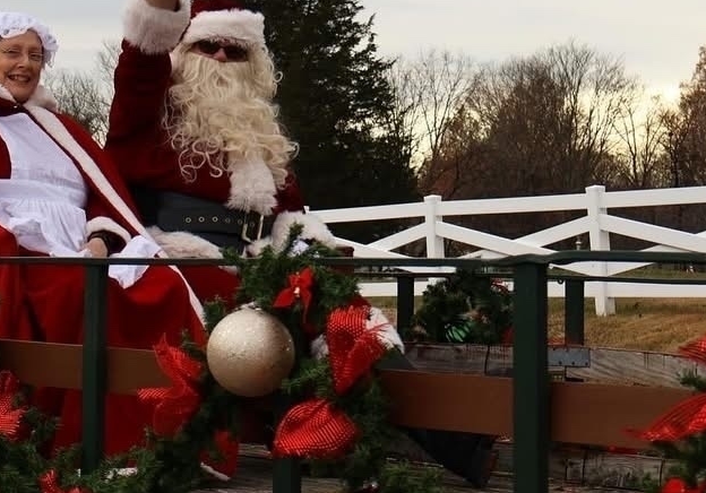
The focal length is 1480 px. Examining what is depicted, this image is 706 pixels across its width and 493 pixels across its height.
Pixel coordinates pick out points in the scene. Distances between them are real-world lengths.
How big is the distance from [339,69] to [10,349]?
23.3 metres

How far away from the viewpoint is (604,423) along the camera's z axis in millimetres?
2153

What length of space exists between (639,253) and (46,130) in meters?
3.05

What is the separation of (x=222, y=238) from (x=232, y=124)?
14.2 inches

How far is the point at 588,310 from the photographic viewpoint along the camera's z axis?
12576mm

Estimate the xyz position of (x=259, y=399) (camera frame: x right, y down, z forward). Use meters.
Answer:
(-0.16, 0.27, 2.61)

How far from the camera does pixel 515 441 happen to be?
221 cm

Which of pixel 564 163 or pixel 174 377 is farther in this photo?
pixel 564 163

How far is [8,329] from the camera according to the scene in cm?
390

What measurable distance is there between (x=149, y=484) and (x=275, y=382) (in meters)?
0.40

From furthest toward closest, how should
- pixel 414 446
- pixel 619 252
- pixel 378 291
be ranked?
pixel 378 291 > pixel 414 446 > pixel 619 252

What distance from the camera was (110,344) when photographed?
3.89m

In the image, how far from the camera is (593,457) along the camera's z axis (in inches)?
150

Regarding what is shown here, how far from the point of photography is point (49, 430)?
10.4ft

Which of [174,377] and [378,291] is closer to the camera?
[174,377]

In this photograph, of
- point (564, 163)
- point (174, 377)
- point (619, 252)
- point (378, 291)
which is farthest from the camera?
point (564, 163)

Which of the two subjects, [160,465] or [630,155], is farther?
[630,155]

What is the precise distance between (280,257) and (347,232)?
18998mm

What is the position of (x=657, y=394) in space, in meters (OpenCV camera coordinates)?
(0.42, 0.20, 2.08)

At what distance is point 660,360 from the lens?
3767 mm

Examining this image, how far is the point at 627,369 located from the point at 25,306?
159 cm

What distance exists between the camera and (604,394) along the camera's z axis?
7.08 ft

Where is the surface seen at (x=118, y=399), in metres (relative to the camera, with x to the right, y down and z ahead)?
(-0.62, 0.41, 3.92)
